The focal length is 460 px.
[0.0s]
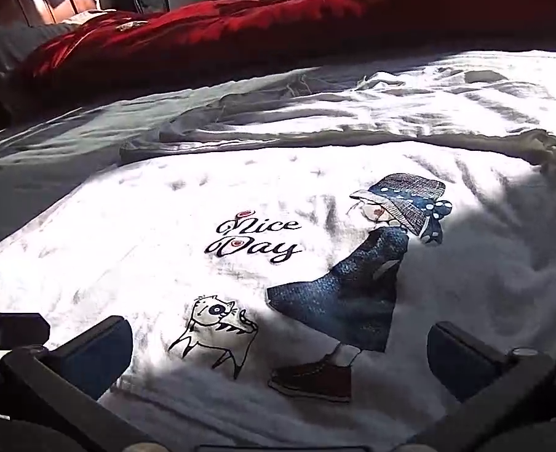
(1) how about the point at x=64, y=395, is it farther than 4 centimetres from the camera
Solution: Yes
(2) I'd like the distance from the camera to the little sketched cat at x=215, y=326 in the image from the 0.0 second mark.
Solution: 23.1 centimetres
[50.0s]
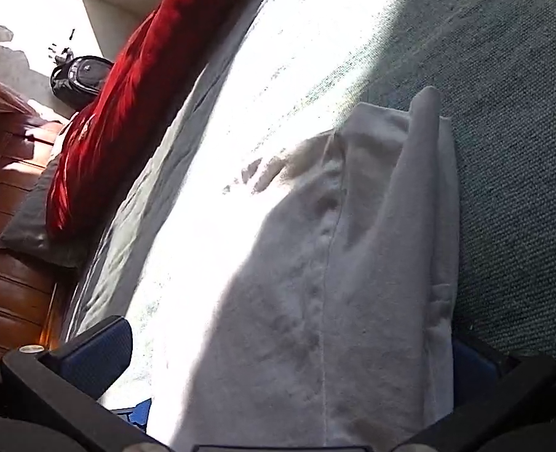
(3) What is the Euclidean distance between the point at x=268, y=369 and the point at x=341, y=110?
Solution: 13.0 centimetres
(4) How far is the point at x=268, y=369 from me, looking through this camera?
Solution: 16.7 centimetres
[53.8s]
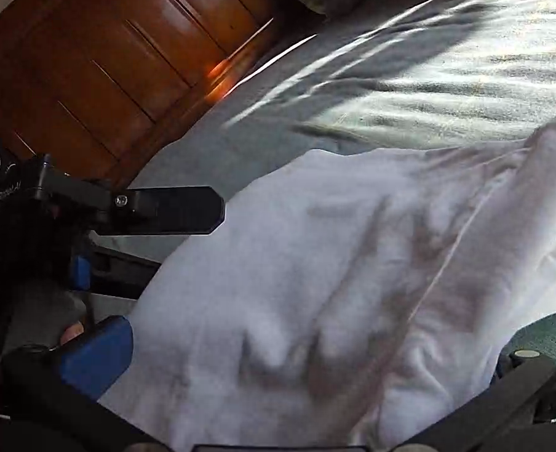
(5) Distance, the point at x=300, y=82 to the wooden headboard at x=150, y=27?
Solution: 49.5 centimetres
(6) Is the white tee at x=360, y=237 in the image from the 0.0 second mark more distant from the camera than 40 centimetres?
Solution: No
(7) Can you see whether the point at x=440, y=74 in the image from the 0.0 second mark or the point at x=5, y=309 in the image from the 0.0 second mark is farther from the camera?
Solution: The point at x=440, y=74 in the image from the 0.0 second mark
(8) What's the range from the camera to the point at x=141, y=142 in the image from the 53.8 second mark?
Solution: 102.6 centimetres
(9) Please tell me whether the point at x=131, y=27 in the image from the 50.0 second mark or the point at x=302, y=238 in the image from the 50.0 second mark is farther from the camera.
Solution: The point at x=131, y=27 in the image from the 50.0 second mark
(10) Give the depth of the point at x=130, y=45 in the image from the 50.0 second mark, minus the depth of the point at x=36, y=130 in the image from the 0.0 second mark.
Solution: 23.7 centimetres
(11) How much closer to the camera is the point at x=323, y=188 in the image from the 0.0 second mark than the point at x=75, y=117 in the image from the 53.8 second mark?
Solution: 63.3 centimetres
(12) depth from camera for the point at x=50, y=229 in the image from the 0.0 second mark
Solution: 39.5 centimetres
